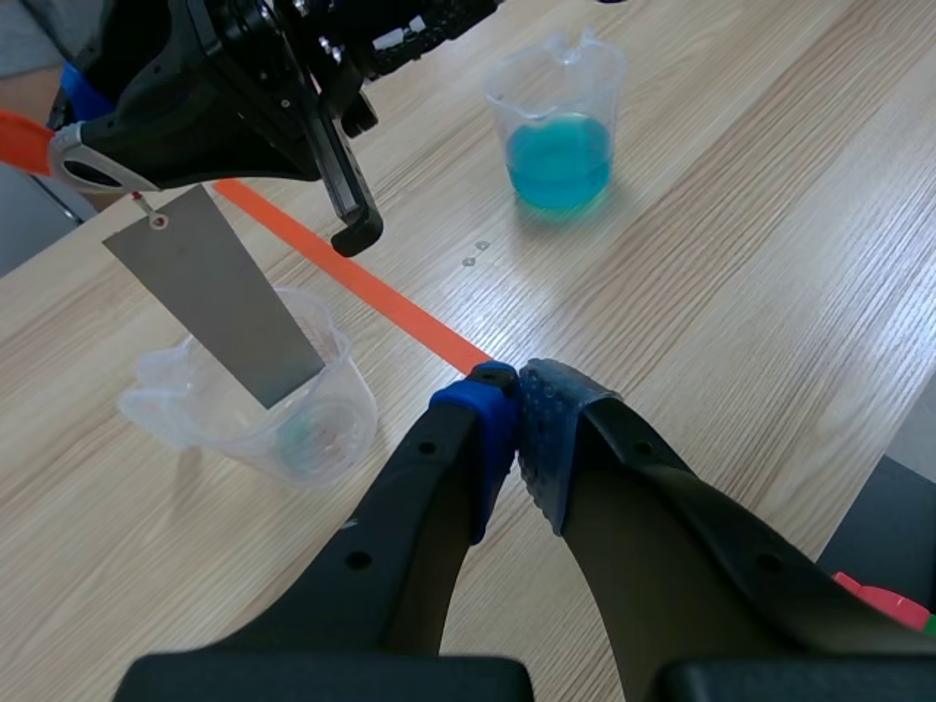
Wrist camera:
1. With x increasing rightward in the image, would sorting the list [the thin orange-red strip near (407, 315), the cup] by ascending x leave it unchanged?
yes
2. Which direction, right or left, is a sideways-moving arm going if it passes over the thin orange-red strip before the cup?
right
